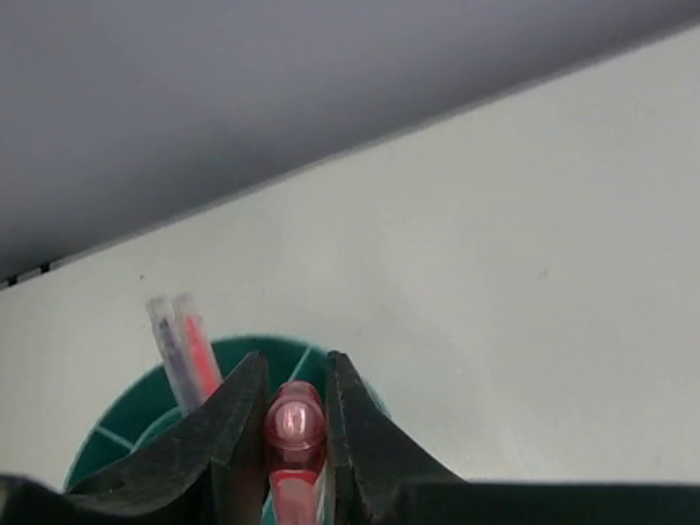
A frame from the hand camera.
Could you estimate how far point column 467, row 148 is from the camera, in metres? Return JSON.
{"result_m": 0.459}

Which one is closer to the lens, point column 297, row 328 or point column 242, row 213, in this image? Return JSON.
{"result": "point column 297, row 328"}

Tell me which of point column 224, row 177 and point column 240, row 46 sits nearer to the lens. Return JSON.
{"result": "point column 240, row 46"}

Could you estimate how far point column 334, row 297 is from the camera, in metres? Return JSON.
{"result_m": 0.406}

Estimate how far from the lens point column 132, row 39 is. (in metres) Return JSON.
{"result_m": 0.422}

